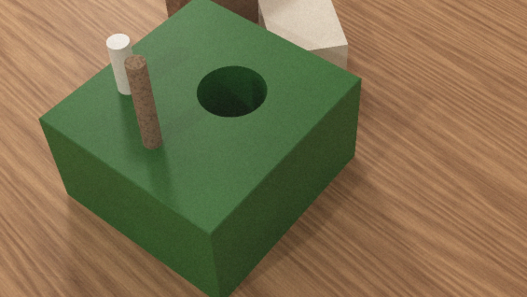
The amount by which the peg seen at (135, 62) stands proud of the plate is 2 inches.
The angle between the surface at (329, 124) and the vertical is 0°.
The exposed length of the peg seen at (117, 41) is 1 inch.
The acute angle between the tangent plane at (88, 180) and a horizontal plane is 90°.
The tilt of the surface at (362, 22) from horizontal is 0°.
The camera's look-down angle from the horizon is 51°.
